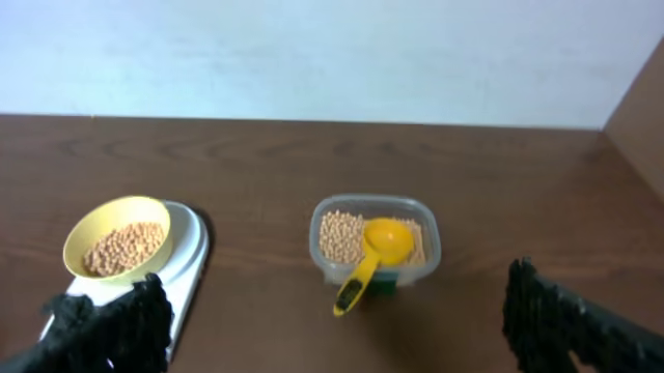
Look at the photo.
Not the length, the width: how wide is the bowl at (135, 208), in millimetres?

123 millimetres.

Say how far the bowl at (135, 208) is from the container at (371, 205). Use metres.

0.32 metres.

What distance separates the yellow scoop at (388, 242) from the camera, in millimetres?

421 millimetres.

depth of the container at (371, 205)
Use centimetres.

46 centimetres.

